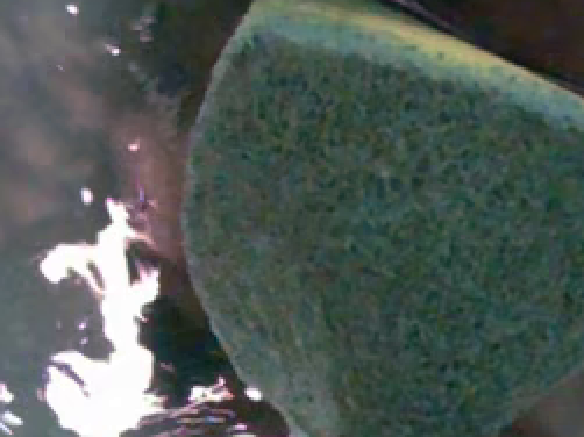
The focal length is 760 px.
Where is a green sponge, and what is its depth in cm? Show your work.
Position in the image: (443, 224)
Edge pixels: (203, 109), (536, 396)
Size in pixels = sqrt((536 - 203)^2 + (396 - 109)^2) = 440 px
True size ≈ 5.1 cm
Distance from the camera = focal length * true size / size in pixels = 760 * 5.1 / 440 = 8.8 cm
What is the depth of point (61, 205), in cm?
10.1
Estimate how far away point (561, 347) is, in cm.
8.7
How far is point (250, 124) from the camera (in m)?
0.086
